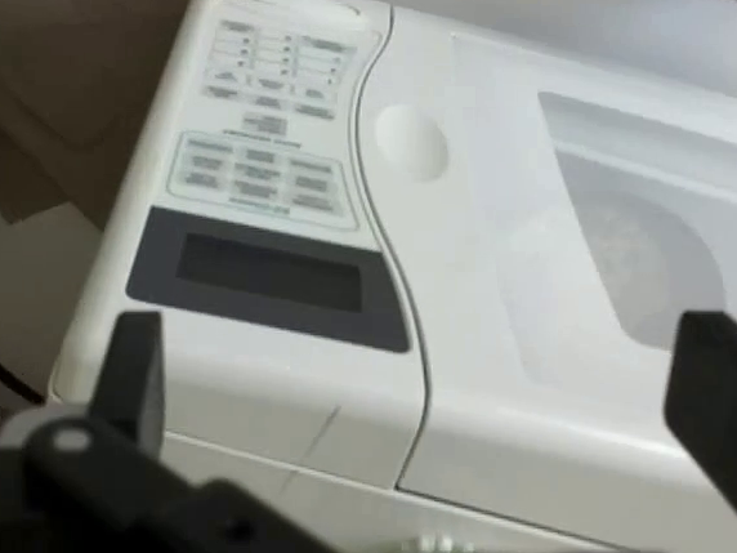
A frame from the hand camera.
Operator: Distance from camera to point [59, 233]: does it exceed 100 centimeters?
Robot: no
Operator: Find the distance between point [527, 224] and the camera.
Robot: around 35 centimeters
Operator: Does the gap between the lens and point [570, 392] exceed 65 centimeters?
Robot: no
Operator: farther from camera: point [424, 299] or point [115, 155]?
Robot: point [115, 155]
